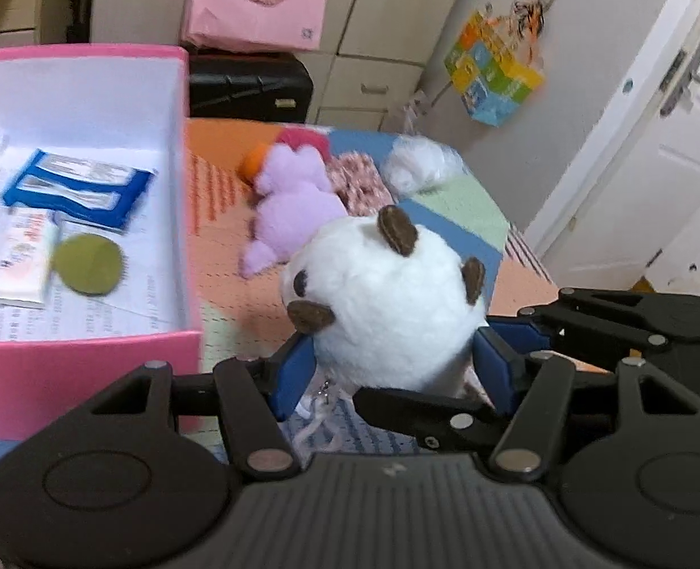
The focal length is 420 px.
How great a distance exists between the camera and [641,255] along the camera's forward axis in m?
1.408

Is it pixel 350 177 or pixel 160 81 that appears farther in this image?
pixel 350 177

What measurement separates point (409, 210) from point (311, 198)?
0.138m

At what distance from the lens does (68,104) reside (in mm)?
301

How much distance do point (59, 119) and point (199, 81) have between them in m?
0.566

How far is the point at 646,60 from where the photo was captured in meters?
0.668

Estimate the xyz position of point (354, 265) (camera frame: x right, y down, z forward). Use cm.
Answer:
(0.1, -0.6, 14.2)

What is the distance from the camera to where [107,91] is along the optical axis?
1.014ft

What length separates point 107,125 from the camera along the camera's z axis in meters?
0.336

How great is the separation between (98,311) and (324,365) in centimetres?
19.2

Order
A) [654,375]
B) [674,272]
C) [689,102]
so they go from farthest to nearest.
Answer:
[674,272] → [689,102] → [654,375]

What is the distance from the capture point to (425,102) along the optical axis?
1326 mm

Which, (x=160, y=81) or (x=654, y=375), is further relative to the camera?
(x=160, y=81)

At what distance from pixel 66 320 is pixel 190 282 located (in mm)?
147

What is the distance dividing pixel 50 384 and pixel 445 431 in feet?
0.522

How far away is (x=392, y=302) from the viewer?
0.137 metres

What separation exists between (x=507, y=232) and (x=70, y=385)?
1.475 ft

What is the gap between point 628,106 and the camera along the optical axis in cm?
76.6

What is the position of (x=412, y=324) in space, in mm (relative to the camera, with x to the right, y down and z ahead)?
(20, 13, 138)

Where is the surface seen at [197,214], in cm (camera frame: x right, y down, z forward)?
(-13.3, -5.7, 34.6)

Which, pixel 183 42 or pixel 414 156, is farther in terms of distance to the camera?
pixel 183 42

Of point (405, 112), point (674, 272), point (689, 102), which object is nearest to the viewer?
point (689, 102)

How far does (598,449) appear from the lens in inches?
2.25
